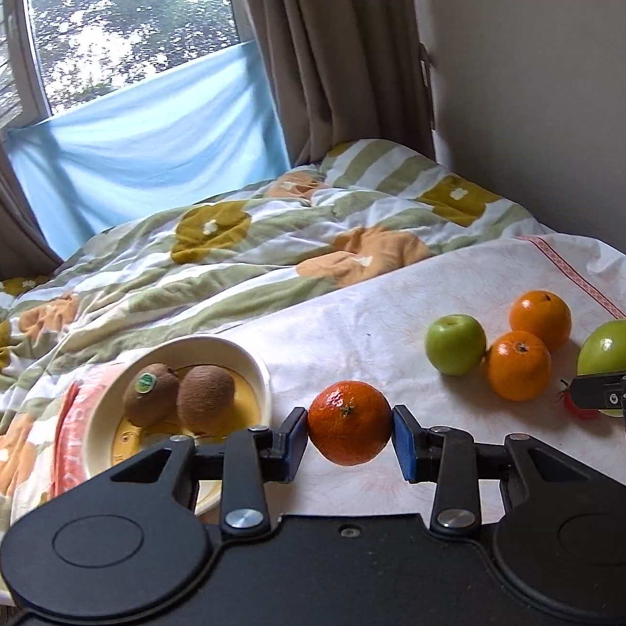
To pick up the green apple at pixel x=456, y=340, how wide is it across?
5.2 cm
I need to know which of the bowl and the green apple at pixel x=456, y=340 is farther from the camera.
the bowl
